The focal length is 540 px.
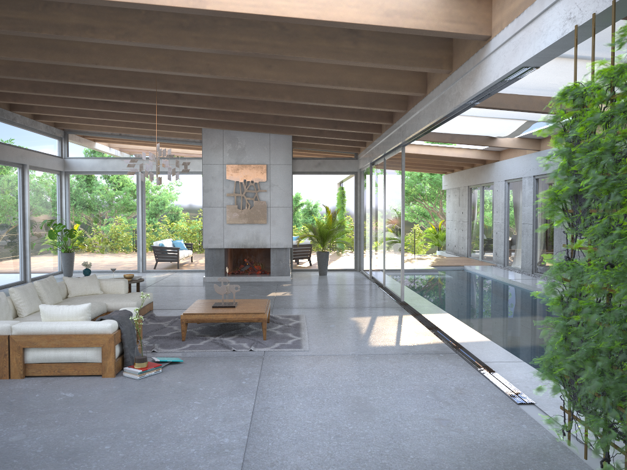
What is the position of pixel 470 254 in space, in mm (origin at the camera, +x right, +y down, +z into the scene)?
(5393, 683, 18646)

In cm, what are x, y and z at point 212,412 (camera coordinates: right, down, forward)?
(-79, 140, 427)

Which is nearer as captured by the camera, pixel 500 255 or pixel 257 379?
pixel 257 379

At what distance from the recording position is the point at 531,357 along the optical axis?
242 inches

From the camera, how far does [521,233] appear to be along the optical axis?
47.7ft

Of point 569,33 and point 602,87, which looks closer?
point 602,87

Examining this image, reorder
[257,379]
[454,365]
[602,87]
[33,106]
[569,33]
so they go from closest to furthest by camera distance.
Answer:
1. [602,87]
2. [569,33]
3. [257,379]
4. [454,365]
5. [33,106]

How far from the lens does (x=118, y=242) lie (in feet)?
47.4

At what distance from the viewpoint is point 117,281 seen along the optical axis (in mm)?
8622

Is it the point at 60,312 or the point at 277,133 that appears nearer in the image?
the point at 60,312

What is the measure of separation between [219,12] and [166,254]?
34.6 feet

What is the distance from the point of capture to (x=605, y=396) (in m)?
3.10

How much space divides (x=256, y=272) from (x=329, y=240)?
2585 mm

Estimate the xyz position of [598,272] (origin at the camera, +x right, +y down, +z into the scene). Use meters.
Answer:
(1.58, 0.21, 3.01)

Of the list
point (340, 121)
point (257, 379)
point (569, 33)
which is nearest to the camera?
point (569, 33)

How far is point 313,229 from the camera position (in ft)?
46.1

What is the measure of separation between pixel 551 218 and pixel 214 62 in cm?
504

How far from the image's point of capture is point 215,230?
1241cm

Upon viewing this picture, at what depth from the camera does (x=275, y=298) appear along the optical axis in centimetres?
1002

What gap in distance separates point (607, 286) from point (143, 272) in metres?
13.0

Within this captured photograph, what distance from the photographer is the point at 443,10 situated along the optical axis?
4.79 m

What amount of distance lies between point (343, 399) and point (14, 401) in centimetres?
275

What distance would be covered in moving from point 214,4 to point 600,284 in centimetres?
376
